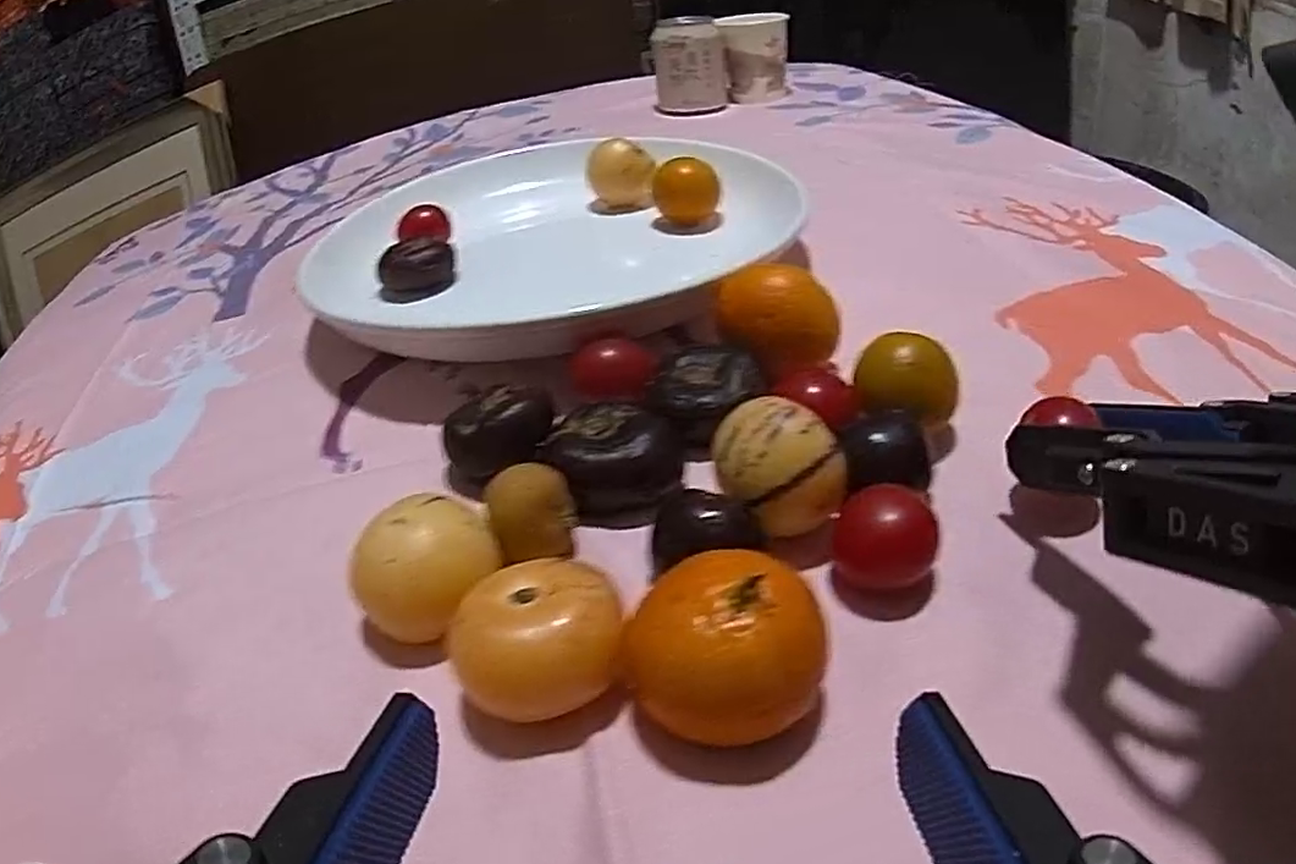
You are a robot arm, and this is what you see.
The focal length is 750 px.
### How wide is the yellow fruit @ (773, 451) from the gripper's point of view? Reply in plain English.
Around 3.9 cm across.

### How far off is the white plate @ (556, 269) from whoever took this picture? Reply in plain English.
36.2 cm or so.

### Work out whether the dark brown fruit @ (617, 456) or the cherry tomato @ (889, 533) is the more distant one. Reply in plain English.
The dark brown fruit is farther.

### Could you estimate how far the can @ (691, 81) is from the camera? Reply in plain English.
About 59.6 cm from the camera.

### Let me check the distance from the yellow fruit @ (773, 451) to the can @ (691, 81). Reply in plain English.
Somewhere around 54.4 cm.

